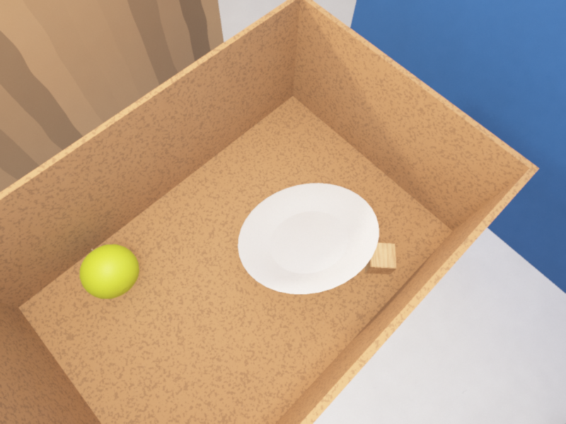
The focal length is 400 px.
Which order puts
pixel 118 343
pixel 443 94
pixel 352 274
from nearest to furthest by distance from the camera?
pixel 352 274 → pixel 118 343 → pixel 443 94

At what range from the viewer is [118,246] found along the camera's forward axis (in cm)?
58.1

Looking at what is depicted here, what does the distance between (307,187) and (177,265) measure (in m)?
0.249

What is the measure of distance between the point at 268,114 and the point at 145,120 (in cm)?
28.8

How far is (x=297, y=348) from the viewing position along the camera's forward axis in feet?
1.942

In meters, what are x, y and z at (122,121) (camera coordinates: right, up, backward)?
(-0.196, 0.111, -0.489)

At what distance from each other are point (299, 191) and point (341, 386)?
1.210 feet

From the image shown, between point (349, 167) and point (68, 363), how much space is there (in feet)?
1.774

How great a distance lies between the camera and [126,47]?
80.5 centimetres

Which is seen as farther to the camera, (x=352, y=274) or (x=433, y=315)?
(x=433, y=315)

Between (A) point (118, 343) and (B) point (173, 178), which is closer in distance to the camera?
(A) point (118, 343)

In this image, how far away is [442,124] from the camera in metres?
0.529

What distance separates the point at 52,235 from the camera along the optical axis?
0.544 m

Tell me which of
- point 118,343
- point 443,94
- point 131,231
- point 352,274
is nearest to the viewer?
point 352,274

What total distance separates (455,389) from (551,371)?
0.490ft

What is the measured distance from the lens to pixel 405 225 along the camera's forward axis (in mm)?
674

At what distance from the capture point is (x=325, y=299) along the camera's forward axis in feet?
2.038

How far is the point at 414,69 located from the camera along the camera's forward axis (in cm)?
74.3

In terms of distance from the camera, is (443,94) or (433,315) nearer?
(433,315)

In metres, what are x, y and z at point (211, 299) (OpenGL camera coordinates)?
(-0.111, -0.136, -0.616)

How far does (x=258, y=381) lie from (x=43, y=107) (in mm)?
645

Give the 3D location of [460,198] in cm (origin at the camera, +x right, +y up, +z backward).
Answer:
(26.8, 2.0, -60.3)

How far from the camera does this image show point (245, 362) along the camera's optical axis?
582 mm
